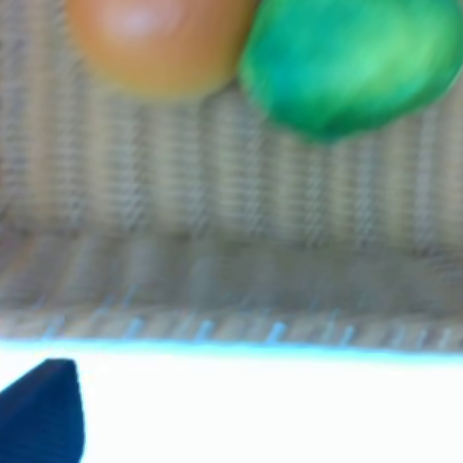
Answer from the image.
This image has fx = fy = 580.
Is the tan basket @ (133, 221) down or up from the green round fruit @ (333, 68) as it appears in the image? Down
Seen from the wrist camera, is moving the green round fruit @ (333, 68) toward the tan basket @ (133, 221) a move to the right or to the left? Left
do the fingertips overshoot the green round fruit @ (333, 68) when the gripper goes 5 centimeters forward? No
